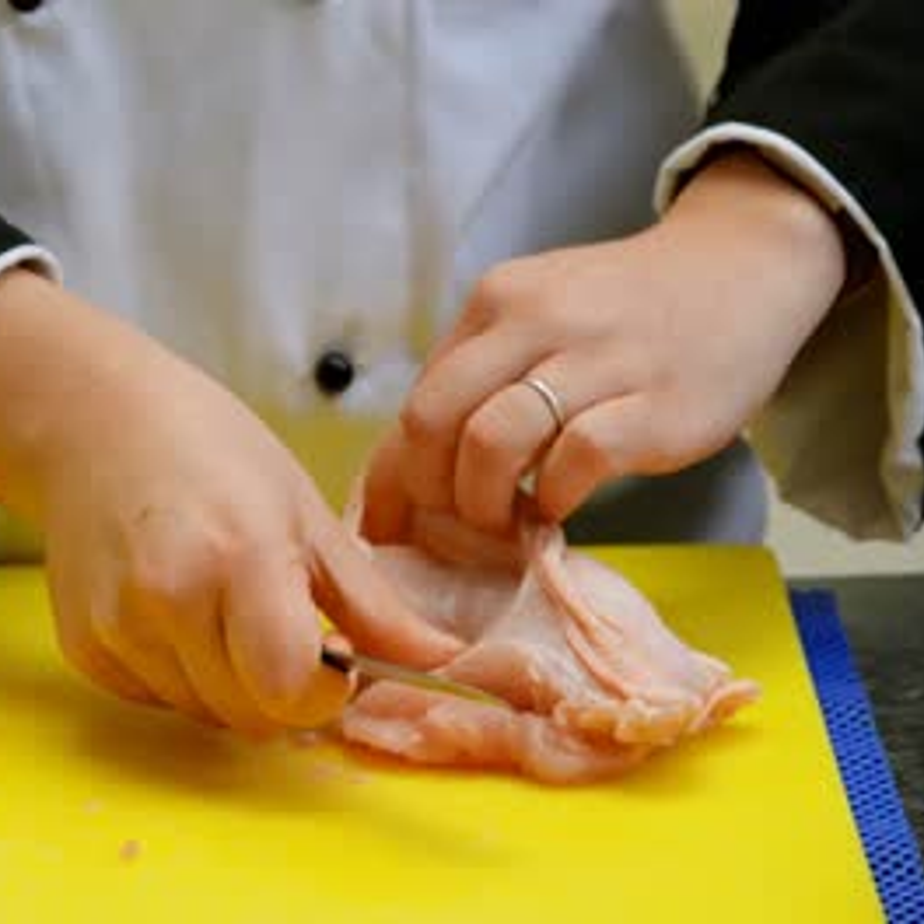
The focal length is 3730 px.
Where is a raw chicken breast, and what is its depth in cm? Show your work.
Pixel: (540, 663)
Opposite edges: (383, 568), (750, 701)
Size in pixels = √((750 - 383)² + (701 - 568)²) = 390 px
True size ≈ 13.0 cm
Depth = focal length × true size / size in pixels = 3730 × 13.0 / 390 = 124.3 cm
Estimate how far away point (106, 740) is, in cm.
126.7
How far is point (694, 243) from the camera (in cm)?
128.1
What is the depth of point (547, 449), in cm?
125.0
